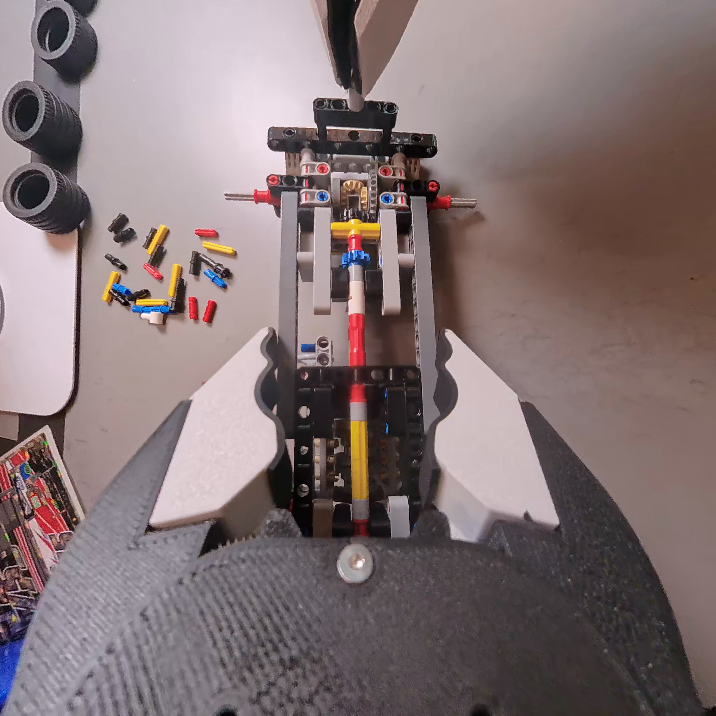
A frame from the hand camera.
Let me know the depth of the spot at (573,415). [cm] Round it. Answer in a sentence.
The distance between the camera and the spot at (573,415) comes out to 16 cm.
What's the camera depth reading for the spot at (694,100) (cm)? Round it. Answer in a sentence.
The camera is separated from the spot at (694,100) by 15 cm.
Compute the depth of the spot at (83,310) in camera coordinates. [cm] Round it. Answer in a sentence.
The range from the camera to the spot at (83,310) is 23 cm.
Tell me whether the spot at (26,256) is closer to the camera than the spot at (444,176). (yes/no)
no
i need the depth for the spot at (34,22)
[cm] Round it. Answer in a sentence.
The spot at (34,22) appears at a camera distance of 22 cm.
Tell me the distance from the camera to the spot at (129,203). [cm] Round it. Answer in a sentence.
The spot at (129,203) has a depth from the camera of 22 cm.
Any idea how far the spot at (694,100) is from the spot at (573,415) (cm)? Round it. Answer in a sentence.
The distance separating the spot at (694,100) and the spot at (573,415) is roughly 17 cm.
